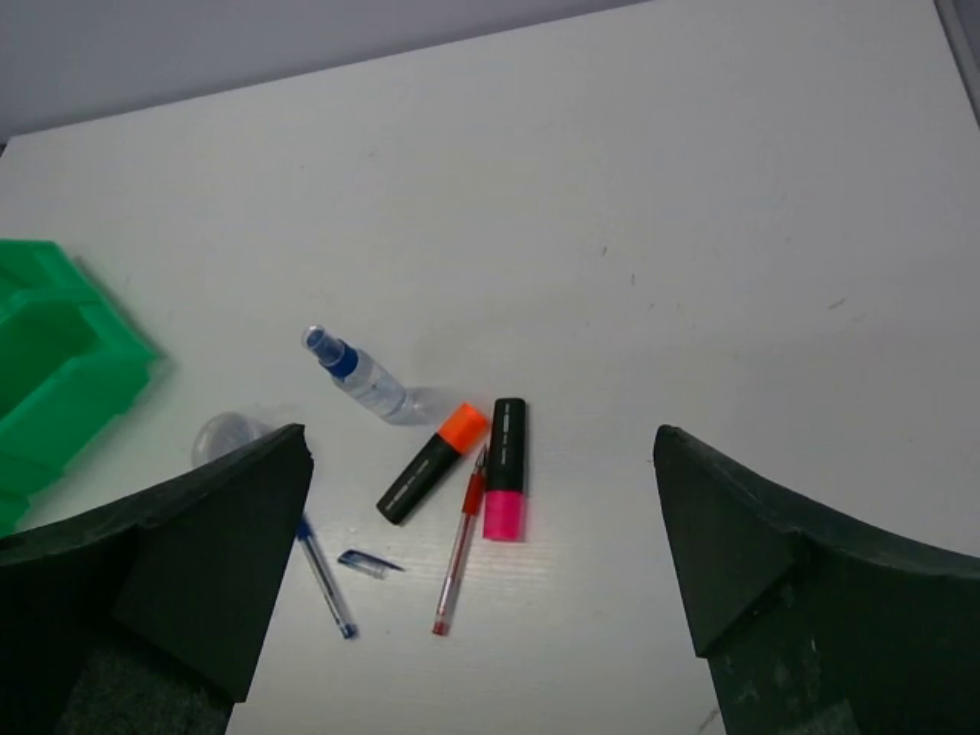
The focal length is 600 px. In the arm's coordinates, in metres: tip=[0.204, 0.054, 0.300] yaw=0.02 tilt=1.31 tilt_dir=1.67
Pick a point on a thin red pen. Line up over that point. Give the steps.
Thin red pen: pixel (458, 544)
Where the gripper would land: (617, 565)
Error right in the image ≈ -0.112 m
Error up in the image ≈ 0.016 m
Image right, in the arm's axes = (cos(yaw), sin(yaw)) = (cos(0.02), sin(0.02)) = (1.000, 0.020)
Image up, in the arm's axes = (-sin(yaw), cos(yaw)) = (-0.020, 1.000)
Move = error right * image right + error up * image up = -0.112 * (1.000, 0.020) + 0.016 * (-0.020, 1.000) = (-0.112, 0.014) m
New position = tip + move = (0.204, 0.054) + (-0.112, 0.014) = (0.092, 0.068) m
Distance to move = sqrt((-0.112)^2 + 0.014^2) = 0.113 m
Lined up already (within 0.02 m)? 0.113 >= 0.02, so no
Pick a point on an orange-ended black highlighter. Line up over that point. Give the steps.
Orange-ended black highlighter: pixel (434, 461)
Where the gripper would land: (617, 565)
Error right in the image ≈ -0.129 m
Error up in the image ≈ 0.075 m
Image right, in the arm's axes = (cos(yaw), sin(yaw)) = (cos(0.02), sin(0.02)) = (1.000, 0.020)
Image up, in the arm's axes = (-sin(yaw), cos(yaw)) = (-0.020, 1.000)
Move = error right * image right + error up * image up = -0.129 * (1.000, 0.020) + 0.075 * (-0.020, 1.000) = (-0.131, 0.072) m
New position = tip + move = (0.204, 0.054) + (-0.131, 0.072) = (0.073, 0.126) m
Distance to move = sqrt((-0.131)^2 + 0.072^2) = 0.149 m
Lined up already (within 0.02 m)? 0.149 >= 0.02, so no
